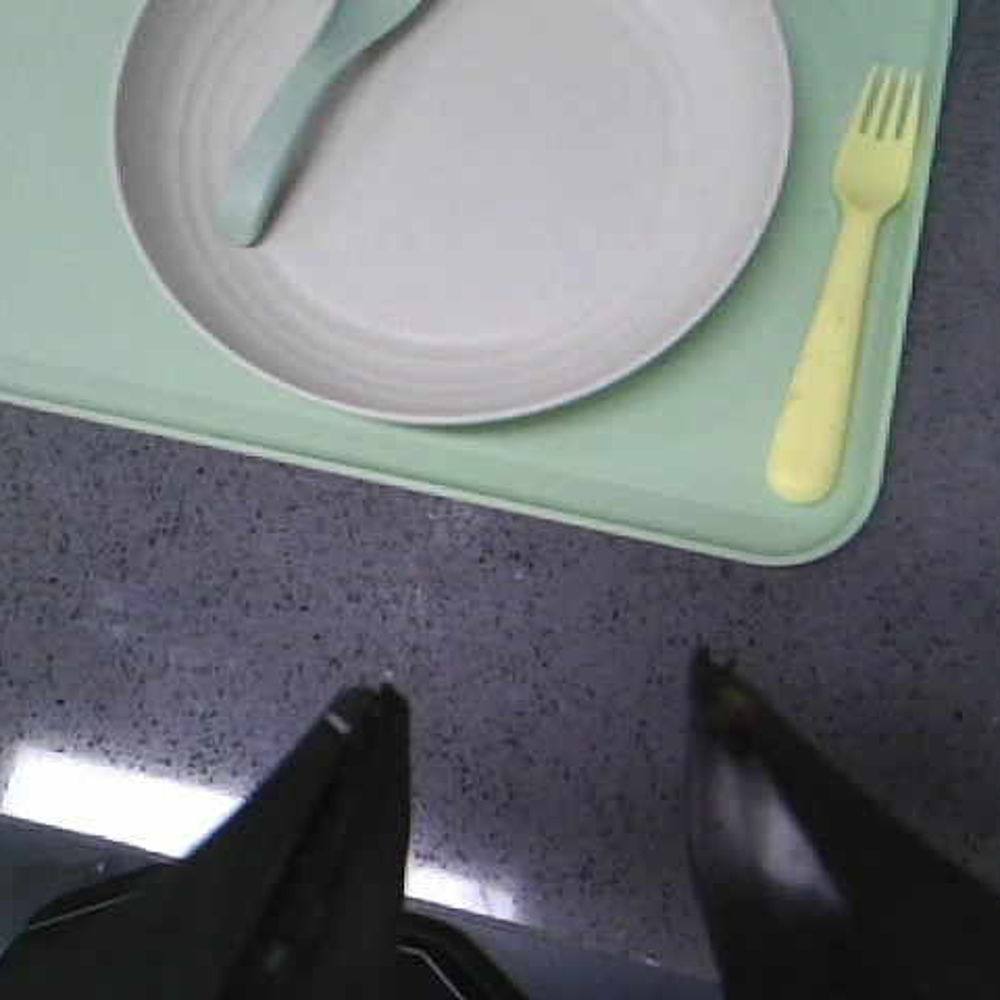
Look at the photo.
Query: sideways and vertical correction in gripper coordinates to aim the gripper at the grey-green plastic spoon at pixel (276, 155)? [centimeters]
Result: left 9.0 centimeters; up 5.0 centimeters
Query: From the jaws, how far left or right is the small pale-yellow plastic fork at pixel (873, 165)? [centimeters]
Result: right 11.7 centimeters
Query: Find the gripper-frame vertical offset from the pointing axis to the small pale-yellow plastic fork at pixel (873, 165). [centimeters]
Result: up 4.6 centimeters
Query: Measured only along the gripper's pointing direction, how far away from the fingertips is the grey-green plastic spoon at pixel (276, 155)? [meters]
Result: 0.274 meters
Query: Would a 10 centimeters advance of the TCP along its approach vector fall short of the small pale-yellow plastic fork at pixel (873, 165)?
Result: yes
